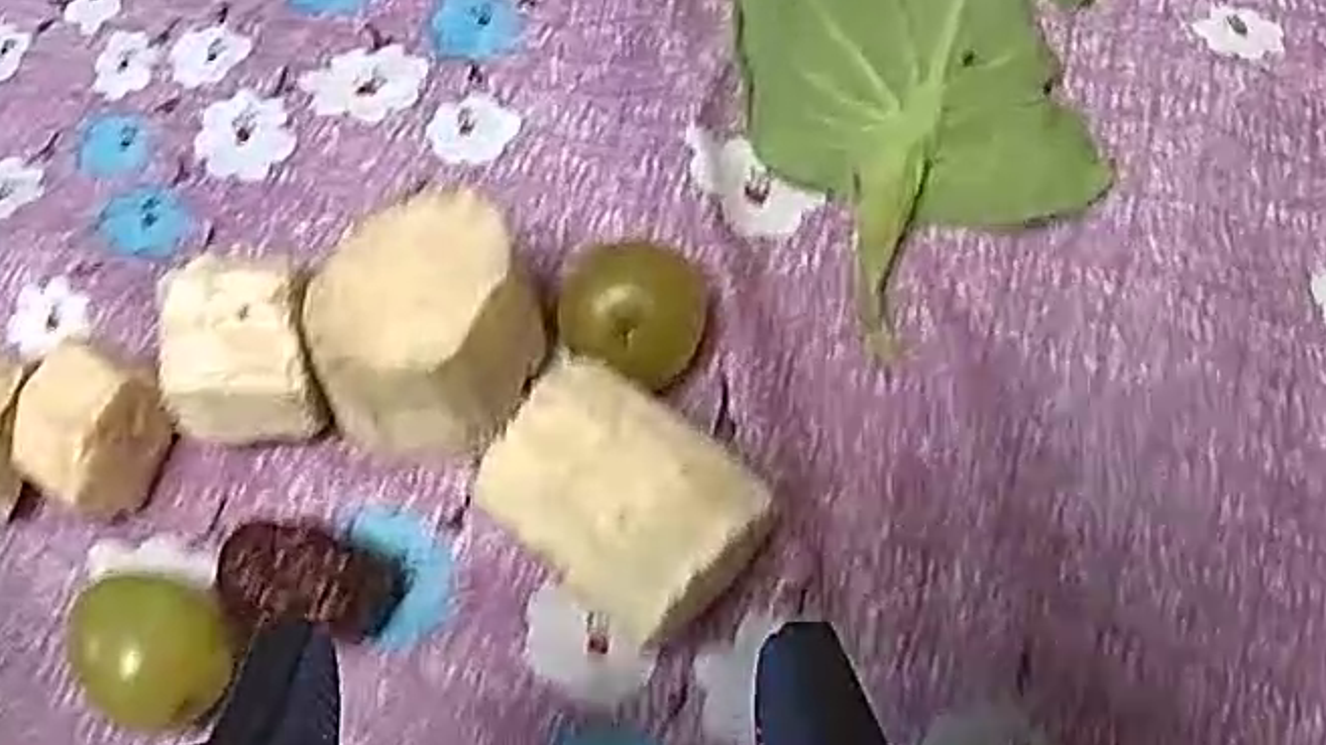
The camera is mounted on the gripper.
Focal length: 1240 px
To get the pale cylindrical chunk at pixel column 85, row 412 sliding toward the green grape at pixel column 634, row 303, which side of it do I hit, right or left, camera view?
left
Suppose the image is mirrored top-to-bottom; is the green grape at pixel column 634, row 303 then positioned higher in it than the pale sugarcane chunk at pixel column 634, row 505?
no
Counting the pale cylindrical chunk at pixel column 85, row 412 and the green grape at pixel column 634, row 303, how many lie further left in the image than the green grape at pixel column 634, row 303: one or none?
one
